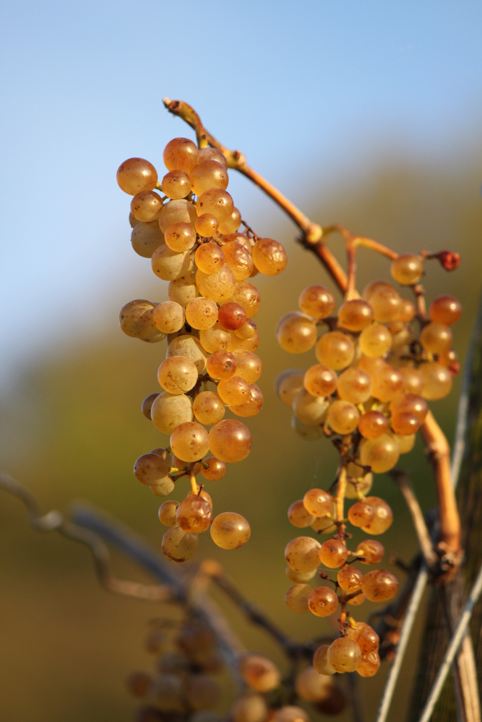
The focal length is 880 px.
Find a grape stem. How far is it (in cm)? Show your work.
Location: (266, 187)
Opposite edges: (167, 97), (346, 287)
Apparent size = √((346 - 167)² + (287 - 97)²) = 261 px
Real size ≈ 10.0 cm
Distance from the camera = focal length × real size / apparent size = 880 × 10.0 / 261 = 33.7 cm
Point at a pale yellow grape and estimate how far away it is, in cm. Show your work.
Location: (139, 321)
Opposite edges: (126, 303), (155, 342)
Apparent size = √((155 - 126)² + (342 - 303)²) = 49 px
Real size ≈ 1.6 cm
Distance from the camera = focal length × real size / apparent size = 880 × 1.6 / 49 = 28.7 cm
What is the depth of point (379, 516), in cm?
30.4
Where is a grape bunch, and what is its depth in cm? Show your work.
Location: (198, 334)
Opposite edges: (189, 141), (192, 553)
Apparent size = √((192 - 189)² + (553 - 141)²) = 412 px
Real size ≈ 13.1 cm
Distance from the camera = focal length × real size / apparent size = 880 × 13.1 / 412 = 28.0 cm
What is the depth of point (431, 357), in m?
0.372
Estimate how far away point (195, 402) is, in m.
0.272
